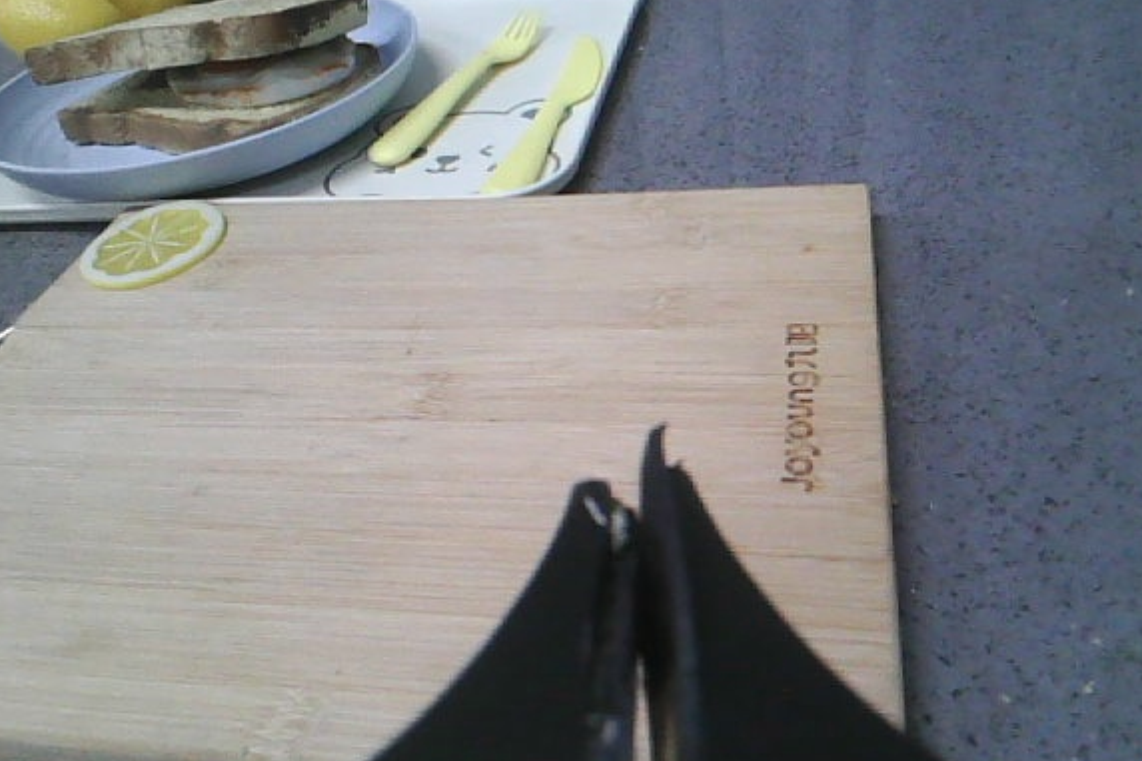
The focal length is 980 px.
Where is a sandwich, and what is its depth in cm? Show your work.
Position in the image: (220, 70)
Endpoints: (58, 112), (345, 35)
Size in the image = sqrt((345 - 58)^2 + (112 - 35)^2) = 297 px
Physical size ≈ 15.1 cm
Distance from the camera = focal length * physical size / size in the image = 980 * 15.1 / 297 = 49.8 cm
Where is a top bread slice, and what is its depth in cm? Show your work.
Position in the image: (260, 24)
Endpoints: (26, 58), (365, 9)
Size in the image = sqrt((365 - 26)^2 + (58 - 9)^2) = 343 px
Physical size ≈ 16.5 cm
Distance from the camera = focal length * physical size / size in the image = 980 * 16.5 / 343 = 47.1 cm
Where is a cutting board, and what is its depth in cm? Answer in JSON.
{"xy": [284, 470], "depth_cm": 30.0}
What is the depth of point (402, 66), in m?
0.49
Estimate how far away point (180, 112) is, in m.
0.47
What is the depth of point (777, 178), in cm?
42.1
